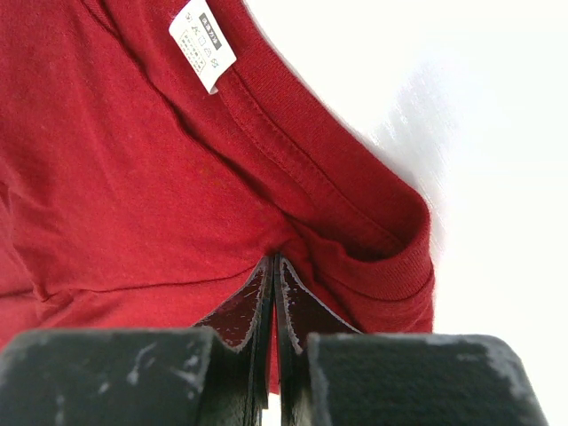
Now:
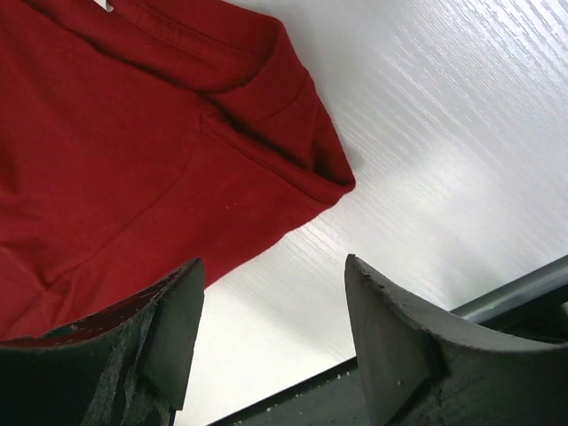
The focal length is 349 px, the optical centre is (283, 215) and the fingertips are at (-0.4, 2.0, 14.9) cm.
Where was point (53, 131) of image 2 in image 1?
[102, 171]
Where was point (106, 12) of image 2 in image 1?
[208, 94]
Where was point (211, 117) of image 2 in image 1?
[296, 251]
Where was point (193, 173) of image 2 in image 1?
[242, 282]
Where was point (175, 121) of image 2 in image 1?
[244, 228]
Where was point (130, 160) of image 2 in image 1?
[175, 236]
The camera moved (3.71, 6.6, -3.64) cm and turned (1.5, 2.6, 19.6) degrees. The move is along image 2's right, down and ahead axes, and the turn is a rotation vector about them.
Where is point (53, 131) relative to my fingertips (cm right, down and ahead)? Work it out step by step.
In image 1: (102, 171)
Lens distortion: small
Corrected for the turn = (102, 171) rotated by (-1.5, -2.6, -19.6) degrees = (79, 247)
Disparity in y = 247 - 131 = 116 px
Pixels from centre = 247 - 215 = 32 px
Depth = (focal length * move down - pixels from centre * move ahead) / disparity = (349 * 6.6 - 32 * (-3.64)) / 116 = (2303.4 - (-116.48)) / 116 = 2419.88 / 116 = 20.9 cm
Right of the camera ~ -14.0 cm
Down from the camera ~ -5.1 cm
Offset = (right, down, depth) - fingertips = (-14.0, -5.1, 20.9) - (-0.4, 2.0, 14.9) = (-13.6, -7.1, 6.0) cm
Is that point where the fingertips would close? no
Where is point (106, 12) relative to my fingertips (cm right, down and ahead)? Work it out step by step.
In image 1: (208, 94)
Lens distortion: small
Corrected for the turn = (208, 94) rotated by (-1.5, -2.6, -19.6) degrees = (157, 137)
Disparity in y = 137 - 12 = 125 px
Pixels from centre = 137 - 215 = -78 px
Depth = (focal length * move down - pixels from centre * move ahead) / disparity = (349 * 6.6 - (-78) * (-3.64)) / 125 = (2303.4 - 283.92) / 125 = 2019.48 / 125 = 16.2 cm
Right of the camera ~ -8.3 cm
Down from the camera ~ -9.6 cm
Offset = (right, down, depth) - fingertips = (-8.3, -9.6, 16.2) - (-0.4, 2.0, 14.9) = (-7.9, -11.6, 1.3) cm
Is that point where the fingertips would close? no
